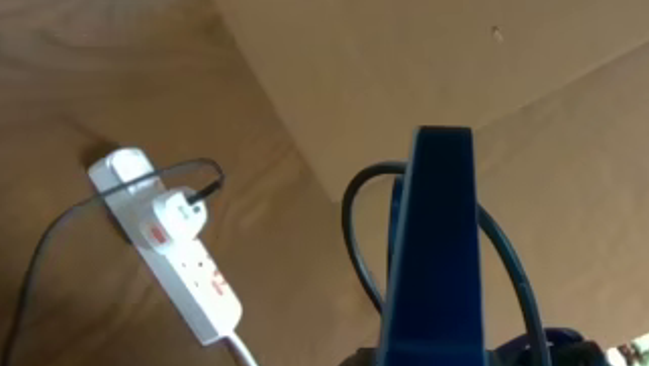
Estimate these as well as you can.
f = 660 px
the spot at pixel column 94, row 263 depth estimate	62 cm
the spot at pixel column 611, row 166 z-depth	89 cm
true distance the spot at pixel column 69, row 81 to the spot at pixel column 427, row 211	66 cm
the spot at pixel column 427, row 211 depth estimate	10 cm
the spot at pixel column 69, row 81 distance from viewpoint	69 cm
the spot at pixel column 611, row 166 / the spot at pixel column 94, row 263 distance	67 cm
